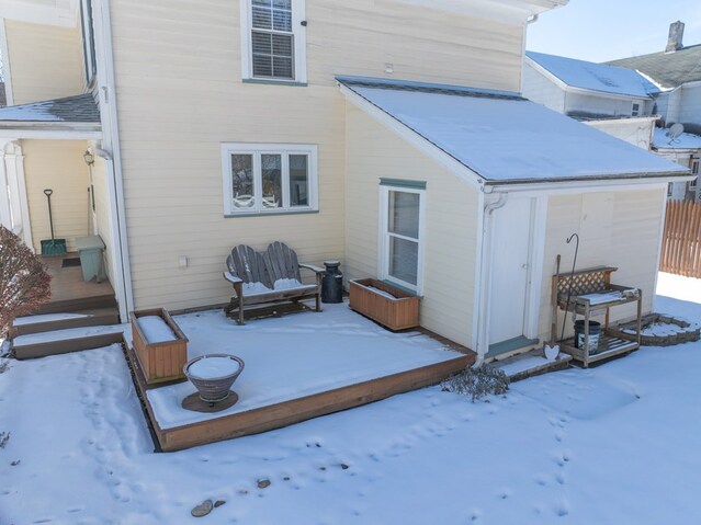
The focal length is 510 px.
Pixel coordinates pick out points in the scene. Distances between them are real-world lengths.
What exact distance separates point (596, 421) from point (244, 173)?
19.3ft

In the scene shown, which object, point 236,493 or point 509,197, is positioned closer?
point 236,493

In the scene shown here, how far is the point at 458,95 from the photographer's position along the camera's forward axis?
372 inches

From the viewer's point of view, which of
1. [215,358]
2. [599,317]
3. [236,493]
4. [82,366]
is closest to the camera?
[236,493]

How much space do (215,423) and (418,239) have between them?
12.1ft

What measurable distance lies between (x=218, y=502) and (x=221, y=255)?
4.70 m

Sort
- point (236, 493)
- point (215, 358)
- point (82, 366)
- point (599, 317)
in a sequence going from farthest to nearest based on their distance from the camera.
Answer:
point (599, 317) → point (82, 366) → point (215, 358) → point (236, 493)

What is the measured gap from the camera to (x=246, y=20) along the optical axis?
7654 millimetres

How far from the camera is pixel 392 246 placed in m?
7.77

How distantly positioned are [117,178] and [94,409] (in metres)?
3.31

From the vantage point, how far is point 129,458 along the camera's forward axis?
14.3ft

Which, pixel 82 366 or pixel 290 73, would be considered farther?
pixel 290 73

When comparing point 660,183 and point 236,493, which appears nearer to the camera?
point 236,493

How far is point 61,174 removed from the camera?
10.8 m

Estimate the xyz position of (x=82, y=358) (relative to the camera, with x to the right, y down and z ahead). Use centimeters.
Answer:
(-345, 125, 652)

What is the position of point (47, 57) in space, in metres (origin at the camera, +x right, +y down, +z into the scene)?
(-6.50, -4.41, 10.85)

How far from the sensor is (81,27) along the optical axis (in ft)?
32.0

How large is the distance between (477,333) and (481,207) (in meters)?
1.53

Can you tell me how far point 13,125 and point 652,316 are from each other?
9.88 m

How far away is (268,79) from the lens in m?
7.94

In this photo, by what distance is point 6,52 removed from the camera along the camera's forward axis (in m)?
10.4

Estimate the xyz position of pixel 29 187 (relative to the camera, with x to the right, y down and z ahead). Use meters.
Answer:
(-6.66, -1.55, 10.47)

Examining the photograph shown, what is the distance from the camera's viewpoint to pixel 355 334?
688cm
